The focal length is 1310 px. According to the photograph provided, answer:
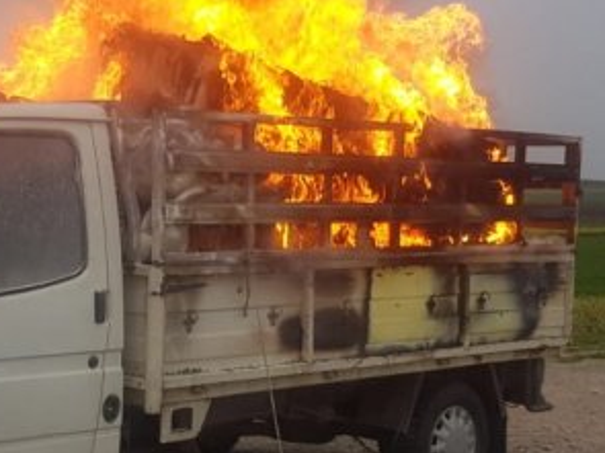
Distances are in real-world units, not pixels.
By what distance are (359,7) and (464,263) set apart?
6.63 feet

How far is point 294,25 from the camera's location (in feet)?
27.8

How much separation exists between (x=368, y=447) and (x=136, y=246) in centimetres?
340

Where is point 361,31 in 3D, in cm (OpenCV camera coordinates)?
(37, -127, 874)

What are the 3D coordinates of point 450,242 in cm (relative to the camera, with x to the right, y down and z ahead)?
(83, 9, 770)

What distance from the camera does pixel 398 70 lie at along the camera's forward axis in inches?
340

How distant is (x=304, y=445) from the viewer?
959 centimetres

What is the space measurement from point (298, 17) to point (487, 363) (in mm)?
2458

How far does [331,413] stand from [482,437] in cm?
117

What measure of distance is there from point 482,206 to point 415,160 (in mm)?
696

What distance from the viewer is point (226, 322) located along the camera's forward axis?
640 centimetres

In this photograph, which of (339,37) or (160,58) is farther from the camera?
(339,37)

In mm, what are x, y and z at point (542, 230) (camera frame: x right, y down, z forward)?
(1445, 27, 8374)

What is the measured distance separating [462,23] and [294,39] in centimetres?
125

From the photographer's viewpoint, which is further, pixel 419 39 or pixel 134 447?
pixel 419 39

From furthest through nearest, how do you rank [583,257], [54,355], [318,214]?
[583,257] → [318,214] → [54,355]

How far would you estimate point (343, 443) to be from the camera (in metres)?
9.85

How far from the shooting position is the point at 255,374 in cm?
652

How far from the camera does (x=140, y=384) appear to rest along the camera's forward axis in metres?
6.03

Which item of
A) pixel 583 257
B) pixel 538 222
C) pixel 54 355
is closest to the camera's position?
pixel 54 355

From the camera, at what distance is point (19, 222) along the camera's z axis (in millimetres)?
5702

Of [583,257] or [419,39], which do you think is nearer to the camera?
[419,39]

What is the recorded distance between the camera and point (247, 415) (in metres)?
6.95
